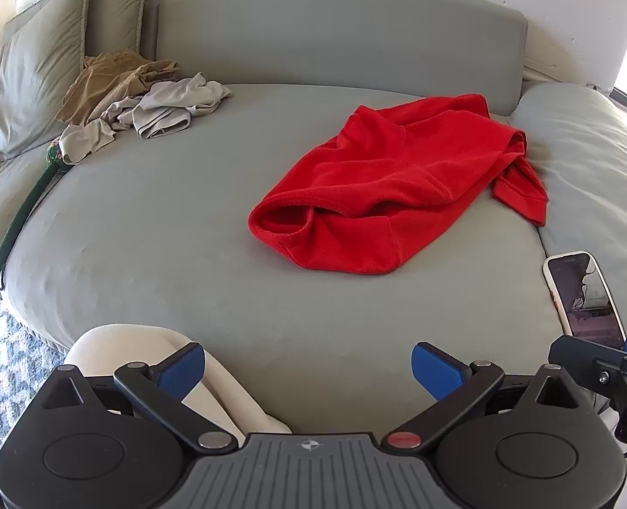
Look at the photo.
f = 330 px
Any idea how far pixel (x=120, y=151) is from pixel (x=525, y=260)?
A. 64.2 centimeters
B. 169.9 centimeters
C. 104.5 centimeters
A. 64.2 centimeters

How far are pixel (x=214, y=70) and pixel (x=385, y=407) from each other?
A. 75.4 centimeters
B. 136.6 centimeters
A. 75.4 centimeters

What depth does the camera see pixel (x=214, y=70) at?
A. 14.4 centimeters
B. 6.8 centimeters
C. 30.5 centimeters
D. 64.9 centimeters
D. 64.9 centimeters

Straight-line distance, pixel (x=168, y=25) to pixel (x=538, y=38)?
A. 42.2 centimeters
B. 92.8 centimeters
B. 92.8 centimeters

